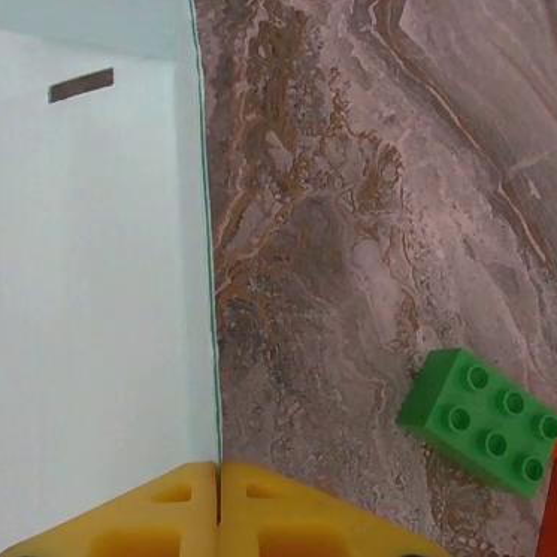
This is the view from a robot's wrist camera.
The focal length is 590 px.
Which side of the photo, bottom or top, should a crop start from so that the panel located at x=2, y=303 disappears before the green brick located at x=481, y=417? top
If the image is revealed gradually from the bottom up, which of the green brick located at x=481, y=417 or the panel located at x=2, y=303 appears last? the panel
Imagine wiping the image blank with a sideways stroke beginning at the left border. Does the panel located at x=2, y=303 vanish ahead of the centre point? yes
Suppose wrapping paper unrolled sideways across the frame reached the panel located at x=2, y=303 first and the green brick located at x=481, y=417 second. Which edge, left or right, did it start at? left
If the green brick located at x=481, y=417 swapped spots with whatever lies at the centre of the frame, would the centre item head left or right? right
